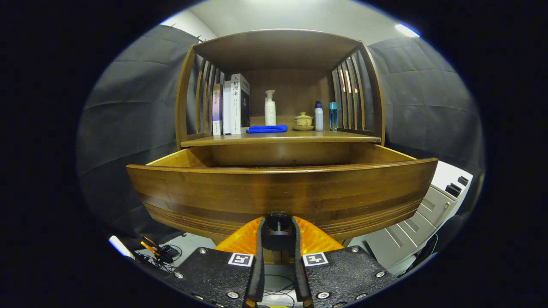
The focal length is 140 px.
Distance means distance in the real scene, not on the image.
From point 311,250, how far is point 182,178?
157 millimetres

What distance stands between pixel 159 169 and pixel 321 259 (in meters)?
0.20

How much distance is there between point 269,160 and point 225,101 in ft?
0.97

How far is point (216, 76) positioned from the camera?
0.46 m

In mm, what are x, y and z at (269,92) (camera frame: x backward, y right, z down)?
(-488, -27, -301)

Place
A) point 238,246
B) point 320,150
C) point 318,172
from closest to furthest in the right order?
1. point 238,246
2. point 318,172
3. point 320,150

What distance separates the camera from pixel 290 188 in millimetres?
136

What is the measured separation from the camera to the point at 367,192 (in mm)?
137

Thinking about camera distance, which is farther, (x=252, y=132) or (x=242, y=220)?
(x=252, y=132)

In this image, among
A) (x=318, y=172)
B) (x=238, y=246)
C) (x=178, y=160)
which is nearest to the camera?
(x=238, y=246)

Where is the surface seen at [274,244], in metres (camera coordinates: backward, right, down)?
(-0.110, -0.002, 0.093)

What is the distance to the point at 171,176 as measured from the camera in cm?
13.8

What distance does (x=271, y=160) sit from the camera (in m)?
0.44

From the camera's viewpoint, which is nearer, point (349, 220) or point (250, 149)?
point (349, 220)

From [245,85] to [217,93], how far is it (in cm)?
12.6

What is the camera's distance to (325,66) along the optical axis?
1.533 feet

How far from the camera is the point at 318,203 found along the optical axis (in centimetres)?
14.1

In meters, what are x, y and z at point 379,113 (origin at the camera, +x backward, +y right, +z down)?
(-0.265, 0.260, -0.135)

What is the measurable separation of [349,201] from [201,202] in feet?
0.58

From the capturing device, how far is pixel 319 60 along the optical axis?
405 mm

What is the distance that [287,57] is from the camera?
15.96 inches

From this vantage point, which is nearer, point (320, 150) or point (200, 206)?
point (200, 206)
